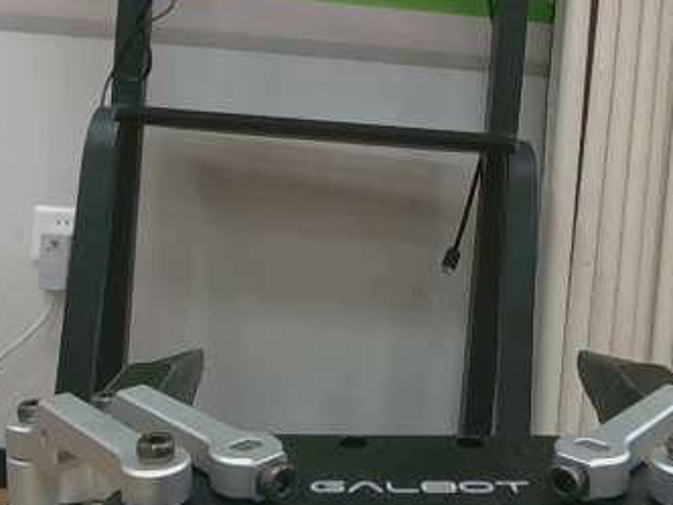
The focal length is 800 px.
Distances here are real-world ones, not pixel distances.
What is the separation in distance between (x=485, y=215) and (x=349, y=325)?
0.929 feet

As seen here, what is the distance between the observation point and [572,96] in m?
1.09

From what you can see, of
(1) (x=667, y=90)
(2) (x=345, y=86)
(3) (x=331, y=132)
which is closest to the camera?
(3) (x=331, y=132)

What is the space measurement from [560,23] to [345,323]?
1.808ft

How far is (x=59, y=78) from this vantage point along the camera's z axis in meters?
1.15

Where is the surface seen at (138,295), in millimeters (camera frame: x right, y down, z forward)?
(-300, 63, 1215)

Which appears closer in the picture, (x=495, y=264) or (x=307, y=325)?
(x=495, y=264)

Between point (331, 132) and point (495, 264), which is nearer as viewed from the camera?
point (331, 132)

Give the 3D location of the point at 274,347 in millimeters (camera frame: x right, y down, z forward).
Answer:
(-96, 145, 1241)

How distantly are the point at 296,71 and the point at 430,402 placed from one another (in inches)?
21.85

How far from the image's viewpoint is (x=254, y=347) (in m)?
1.24

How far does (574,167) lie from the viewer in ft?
3.60

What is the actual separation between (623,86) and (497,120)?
18.1 cm

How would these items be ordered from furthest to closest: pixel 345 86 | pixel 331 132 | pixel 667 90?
pixel 345 86 > pixel 667 90 > pixel 331 132

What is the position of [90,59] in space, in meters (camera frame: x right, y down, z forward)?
(-0.363, -0.284, 1.153)

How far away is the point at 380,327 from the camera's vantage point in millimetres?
1249

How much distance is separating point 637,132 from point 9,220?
0.92 metres

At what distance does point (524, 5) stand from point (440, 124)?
0.23m

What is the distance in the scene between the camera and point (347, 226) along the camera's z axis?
1.22 metres

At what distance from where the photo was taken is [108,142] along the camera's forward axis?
945mm

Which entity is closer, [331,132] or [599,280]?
[331,132]

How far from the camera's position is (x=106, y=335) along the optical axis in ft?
3.59

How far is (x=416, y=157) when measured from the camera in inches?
47.46
